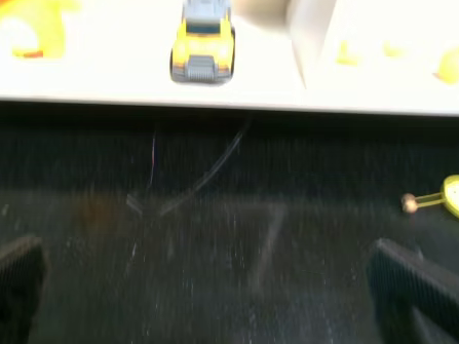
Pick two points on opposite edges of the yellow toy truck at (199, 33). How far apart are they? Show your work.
Real span ≈ 5.4 cm
Edges: (178, 33), (234, 33)
Span in the image = 234 - 178 = 56 px
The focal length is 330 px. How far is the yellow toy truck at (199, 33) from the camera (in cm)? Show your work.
Depth = focal length · real span / span in the image = 330 · 5.4 / 56 = 31.8 cm
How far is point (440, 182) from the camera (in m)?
0.371
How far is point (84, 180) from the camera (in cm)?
37.1
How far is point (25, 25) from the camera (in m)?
0.327
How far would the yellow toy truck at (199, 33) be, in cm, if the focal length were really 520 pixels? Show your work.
Depth = focal length · real span / span in the image = 520 · 5.4 / 56 = 50.1 cm
